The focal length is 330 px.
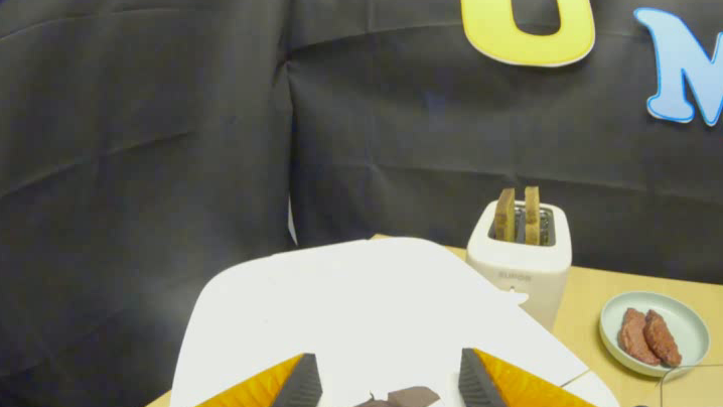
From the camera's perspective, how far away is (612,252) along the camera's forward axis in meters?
0.564

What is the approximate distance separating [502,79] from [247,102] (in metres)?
0.641

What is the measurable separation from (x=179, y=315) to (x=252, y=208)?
1.268ft

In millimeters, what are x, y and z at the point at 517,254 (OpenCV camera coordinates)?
(194, 70, 362)

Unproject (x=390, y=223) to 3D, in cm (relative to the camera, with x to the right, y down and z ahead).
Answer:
(7.7, 6.0, 86.1)

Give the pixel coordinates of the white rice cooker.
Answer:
(381, 310)

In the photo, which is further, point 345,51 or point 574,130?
point 345,51

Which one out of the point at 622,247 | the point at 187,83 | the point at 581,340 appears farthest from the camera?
the point at 187,83

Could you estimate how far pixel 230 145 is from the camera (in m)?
0.771

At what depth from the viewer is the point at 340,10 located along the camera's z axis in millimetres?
755

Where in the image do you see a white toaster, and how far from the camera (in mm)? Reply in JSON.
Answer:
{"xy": [520, 255], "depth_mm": 359}

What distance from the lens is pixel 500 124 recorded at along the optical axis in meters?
0.642

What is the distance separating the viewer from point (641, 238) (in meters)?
0.515

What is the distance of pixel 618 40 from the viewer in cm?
43.3

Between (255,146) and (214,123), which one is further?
(255,146)

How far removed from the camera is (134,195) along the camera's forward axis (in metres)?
0.594

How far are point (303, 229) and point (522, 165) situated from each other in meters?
0.702

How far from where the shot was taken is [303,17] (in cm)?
81.8

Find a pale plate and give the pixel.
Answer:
(683, 326)

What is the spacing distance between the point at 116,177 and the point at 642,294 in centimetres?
109.9
